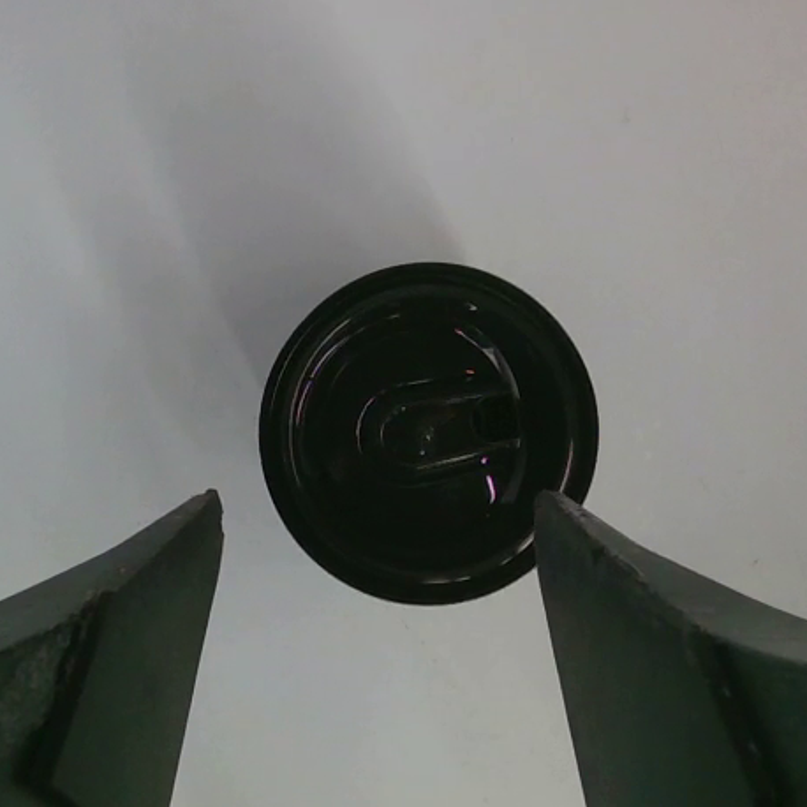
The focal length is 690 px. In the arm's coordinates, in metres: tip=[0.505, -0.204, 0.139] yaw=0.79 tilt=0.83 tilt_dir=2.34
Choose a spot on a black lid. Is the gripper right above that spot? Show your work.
Black lid: at (430, 400)
Spot straight below the gripper: (374, 477)
Error right in the picture ≈ 0.017 m
Error up in the picture ≈ 0.023 m
Picture right, in the arm's axes = (cos(yaw), sin(yaw)) = (cos(0.79), sin(0.79)) = (0.704, 0.710)
Picture up, in the arm's axes = (-sin(yaw), cos(yaw)) = (-0.710, 0.704)
Move = error right × picture right + error up × picture up = 0.017 × (0.704, 0.710) + 0.023 × (-0.710, 0.704) = (-0.004, 0.028) m
Target = tip + move = (0.505, -0.204) + (-0.004, 0.028) = (0.501, -0.176) m
Length of the move = √((-0.004)² + 0.028²) = 0.028 m
Lined up (within 0.02 m)? 0.028 ≥ 0.02, so no
